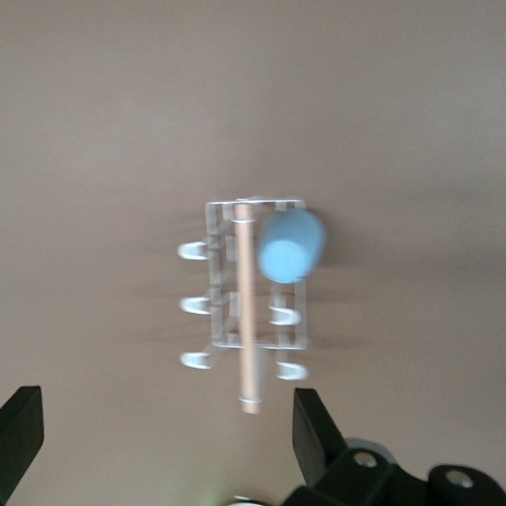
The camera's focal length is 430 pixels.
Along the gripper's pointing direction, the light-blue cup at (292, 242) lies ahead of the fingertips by 307 millimetres.
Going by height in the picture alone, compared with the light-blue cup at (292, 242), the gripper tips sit lower.
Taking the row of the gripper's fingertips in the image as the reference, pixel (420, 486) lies below it.
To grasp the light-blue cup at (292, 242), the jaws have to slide right.
